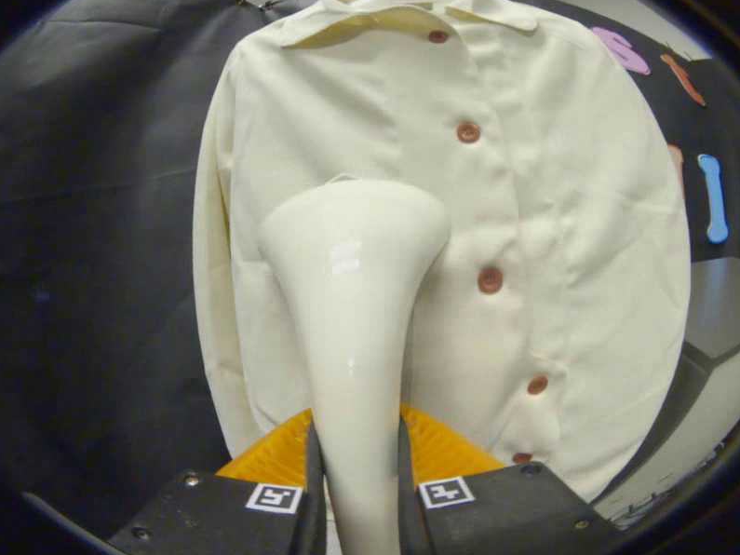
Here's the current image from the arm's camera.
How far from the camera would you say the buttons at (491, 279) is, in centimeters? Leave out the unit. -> 15.1
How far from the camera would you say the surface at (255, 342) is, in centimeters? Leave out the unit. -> 18.0
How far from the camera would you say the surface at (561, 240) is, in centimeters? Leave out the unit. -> 14.5
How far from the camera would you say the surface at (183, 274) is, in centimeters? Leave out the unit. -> 39.2
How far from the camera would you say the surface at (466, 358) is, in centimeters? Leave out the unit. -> 15.4
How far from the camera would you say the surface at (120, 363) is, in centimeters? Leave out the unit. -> 30.9
